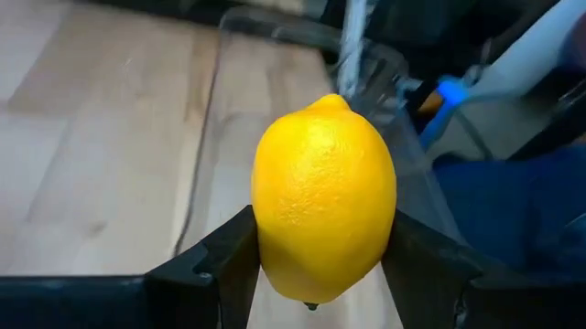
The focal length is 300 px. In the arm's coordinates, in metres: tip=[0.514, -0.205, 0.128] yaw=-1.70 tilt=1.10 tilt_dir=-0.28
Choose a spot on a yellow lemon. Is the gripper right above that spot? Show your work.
Yellow lemon: at (322, 197)
Spot straight below the gripper: (322, 219)
Gap right in the picture ≈ -0.010 m
Gap up in the picture ≈ -0.010 m, ignoring height (the point only appears above the landing spot because of the viewpoint)
Picture right, in the arm's axes = (cos(yaw), sin(yaw)) = (cos(-1.70), sin(-1.70)) = (-0.129, -0.992)
Picture up, in the arm's axes = (-sin(yaw), cos(yaw)) = (0.992, -0.129)
Move = gap right × picture right + gap up × picture up = -0.010 × (-0.129, -0.992) + (-0.010) × (0.992, -0.129) = (-0.009, 0.011) m
New position = tip + move = (0.514, -0.205) + (-0.009, 0.011) = (0.505, -0.194) m
Distance to move = √((-0.009)² + 0.011²) = 0.014 m
Lined up (within 0.02 m)? 0.014 < 0.02, so yes
